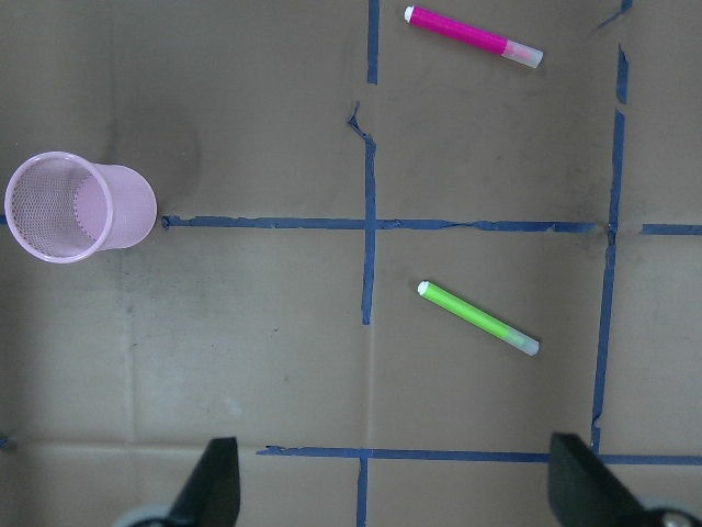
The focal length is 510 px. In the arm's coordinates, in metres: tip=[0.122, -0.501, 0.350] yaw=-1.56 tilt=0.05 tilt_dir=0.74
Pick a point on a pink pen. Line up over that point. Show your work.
Pink pen: pixel (472, 36)
Where the gripper would land: (377, 300)
Gap right in the image ≈ 0.092 m
Gap up in the image ≈ 0.249 m
Image right, in the arm's axes = (cos(yaw), sin(yaw)) = (cos(-1.56), sin(-1.56)) = (0.011, -1.000)
Image up, in the arm's axes = (-sin(yaw), cos(yaw)) = (1.000, 0.011)
Move = gap right * image right + gap up * image up = 0.092 * (0.011, -1.000) + 0.249 * (1.000, 0.011) = (0.250, -0.089) m
Target = tip + move = (0.122, -0.501) + (0.250, -0.089) = (0.372, -0.590) m
Length of the move = sqrt(0.250^2 + (-0.089)^2) = 0.265 m
Lined up to begin with (within 0.02 m)? 0.265 >= 0.02, so no
